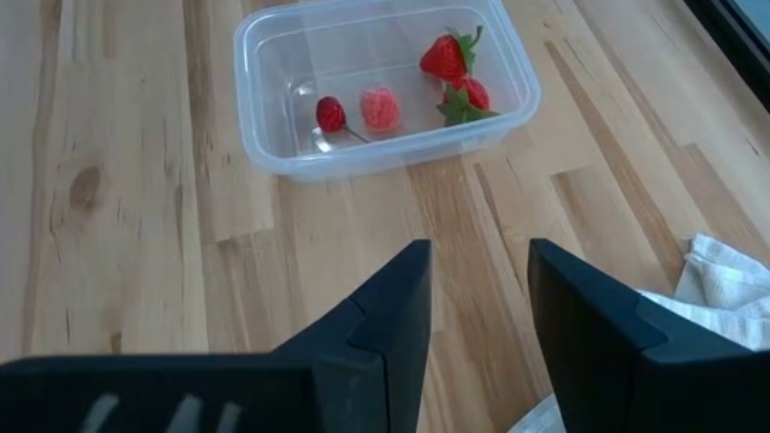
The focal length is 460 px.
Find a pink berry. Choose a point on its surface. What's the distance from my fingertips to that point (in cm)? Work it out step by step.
Where the fingertips would meet: pixel (483, 260), depth ≈ 10.9 cm
Pink berry: pixel (382, 108), depth ≈ 30.9 cm
Forward = object depth − fingertip depth = 30.9 − 10.9 = 20.0 cm
Right of the fingertips ≈ -4.8 cm
Down from the fingertips ≈ -6.8 cm
Straight-line distance = √(forward² + right² + down²) = √(20.0² + (-4.8)² + (-6.8)²) = 21.7 cm
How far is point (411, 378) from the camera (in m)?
0.07
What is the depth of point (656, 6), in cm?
39.7
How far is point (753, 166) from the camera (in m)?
0.33
